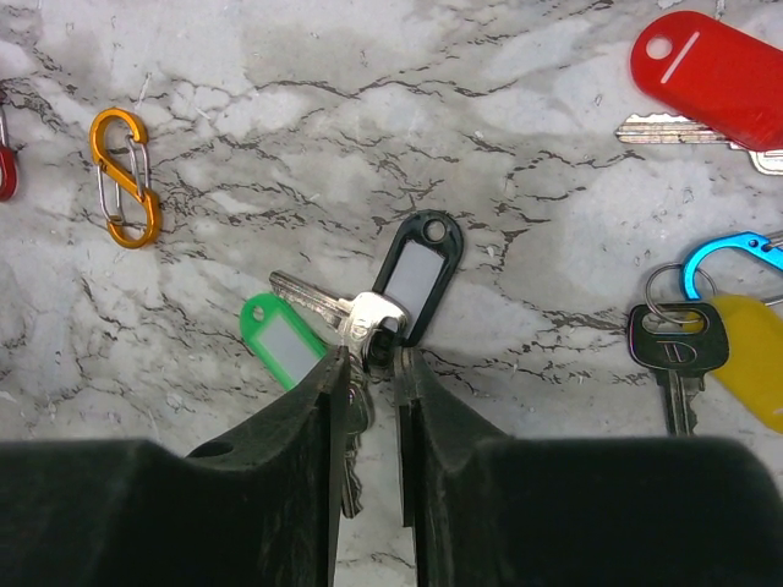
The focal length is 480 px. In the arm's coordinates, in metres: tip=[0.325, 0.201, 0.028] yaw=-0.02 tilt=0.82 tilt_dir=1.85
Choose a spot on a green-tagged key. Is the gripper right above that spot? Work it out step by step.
Green-tagged key: at (282, 339)
Where the gripper would land: (382, 347)
Gap right in the picture: about -0.037 m
Gap up in the picture: about 0.000 m
Picture right, in the arm's axes = (cos(yaw), sin(yaw)) = (cos(-0.02), sin(-0.02)) = (1.000, -0.020)
Picture up, in the arm's axes = (-sin(yaw), cos(yaw)) = (0.020, 1.000)
Move = gap right * picture right + gap up * picture up = -0.037 * (1.000, -0.020) + 0.000 * (0.020, 1.000) = (-0.037, 0.001) m
New position = tip + move = (0.325, 0.201) + (-0.037, 0.001) = (0.288, 0.202) m
Length of the move = sqrt((-0.037)^2 + 0.001^2) = 0.037 m
Lined up (within 0.02 m)? 0.037 >= 0.02, so no
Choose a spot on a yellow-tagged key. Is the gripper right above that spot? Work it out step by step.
Yellow-tagged key: at (751, 373)
Where the gripper would land: (382, 347)
Gap right in the picture: about 0.105 m
Gap up in the picture: about -0.001 m
Picture right, in the arm's axes = (cos(yaw), sin(yaw)) = (cos(-0.02), sin(-0.02)) = (1.000, -0.020)
Picture up, in the arm's axes = (-sin(yaw), cos(yaw)) = (0.020, 1.000)
Move = gap right * picture right + gap up * picture up = 0.105 * (1.000, -0.020) + (-0.001) * (0.020, 1.000) = (0.105, -0.003) m
New position = tip + move = (0.325, 0.201) + (0.105, -0.003) = (0.430, 0.198) m
Length of the move = sqrt(0.105^2 + (-0.003)^2) = 0.105 m
Lined up (within 0.02 m)? 0.105 >= 0.02, so no
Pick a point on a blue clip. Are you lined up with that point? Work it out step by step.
Blue clip: at (760, 245)
Where the gripper would land: (382, 347)
Gap right in the picture: about 0.104 m
Gap up in the picture: about 0.034 m
Picture right, in the arm's axes = (cos(yaw), sin(yaw)) = (cos(-0.02), sin(-0.02)) = (1.000, -0.020)
Picture up, in the arm's axes = (-sin(yaw), cos(yaw)) = (0.020, 1.000)
Move = gap right * picture right + gap up * picture up = 0.104 * (1.000, -0.020) + 0.034 * (0.020, 1.000) = (0.105, 0.032) m
New position = tip + move = (0.325, 0.201) + (0.105, 0.032) = (0.430, 0.233) m
Length of the move = sqrt(0.105^2 + 0.032^2) = 0.110 m
Lined up (within 0.02 m)? 0.110 >= 0.02, so no
